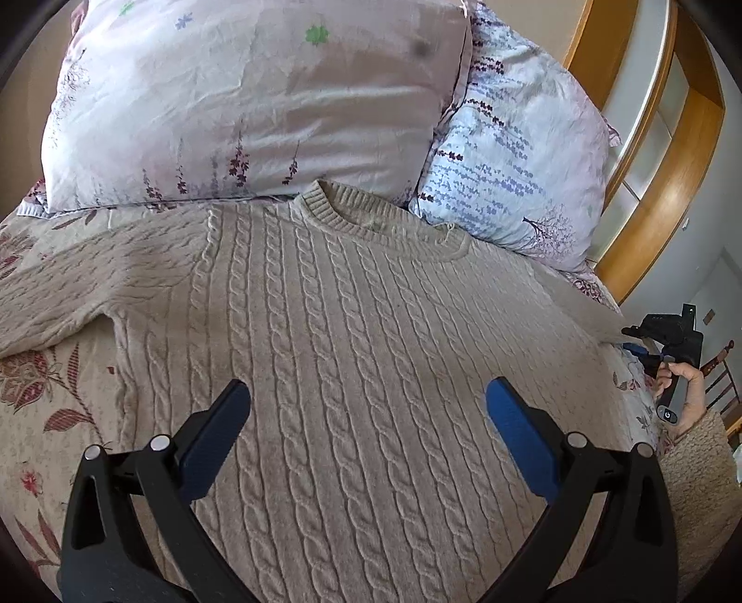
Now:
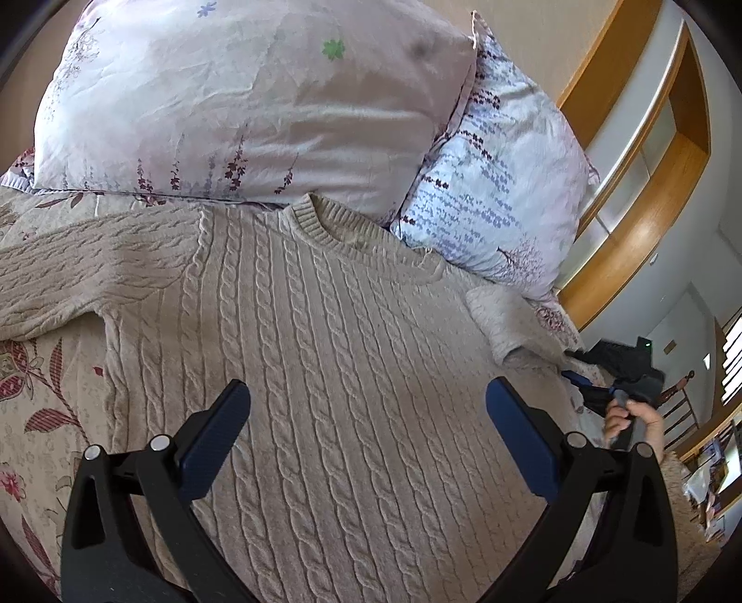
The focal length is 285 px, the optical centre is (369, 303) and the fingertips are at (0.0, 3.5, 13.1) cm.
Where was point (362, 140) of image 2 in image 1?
[364, 120]
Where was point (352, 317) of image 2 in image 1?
[369, 300]
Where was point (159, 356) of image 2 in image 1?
[165, 351]
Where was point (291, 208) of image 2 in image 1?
[301, 196]
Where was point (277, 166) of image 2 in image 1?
[280, 157]
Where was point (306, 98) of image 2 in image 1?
[298, 86]
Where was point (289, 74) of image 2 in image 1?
[275, 65]
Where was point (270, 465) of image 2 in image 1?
[276, 455]
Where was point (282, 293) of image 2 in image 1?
[294, 280]
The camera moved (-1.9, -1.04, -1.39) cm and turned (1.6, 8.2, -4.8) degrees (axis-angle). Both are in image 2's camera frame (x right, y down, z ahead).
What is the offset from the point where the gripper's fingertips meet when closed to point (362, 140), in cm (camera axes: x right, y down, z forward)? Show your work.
Match in image 1: (364, 120)
Lens distortion: too large to triangulate
Depth ≈ 27.4 cm
Right of the camera ≈ -0.7 cm
Down from the camera ≈ -17.7 cm
From the fingertips = (right, down, depth) − fingertips = (-0.7, -17.7, 27.4) − (0.0, 3.5, 13.1) = (-0.7, -21.2, 14.3) cm
Would closing now pinch that exact spot? no
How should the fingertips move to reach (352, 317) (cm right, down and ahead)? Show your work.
Match in image 1: (369, 300)
Lens distortion: small
Corrected for the turn = (369, 300) rotated by (-1.6, -8.2, 4.8) degrees = (328, 306)
Shift in x = 328 − 352 = -24 px
Pixels from centre = 328 − 369 = -41 px
Depth = (focal length × move right − pixels from centre × move ahead) ÷ shift = (285 × (-1.9) − (-41) × (-1.39)) ÷ (-24) = (-541.5 − 56.99) ÷ (-24) = -598.49 ÷ (-24) = 24.9 cm
Right of the camera = (x − centre x) × depth ÷ focal length = (352 − 369) × 24.9 ÷ 285 = -1.5 cm
Down from the camera = (y − centre y) × depth ÷ focal length = (317 − 303) × 24.9 ÷ 285 = 1.2 cm
From the fingertips = (right, down, depth) − fingertips = (-1.5, 1.2, 24.9) − (0.0, 3.5, 13.1) = (-1.5, -2.3, 11.8) cm
Would closing now pinch that exact spot? no
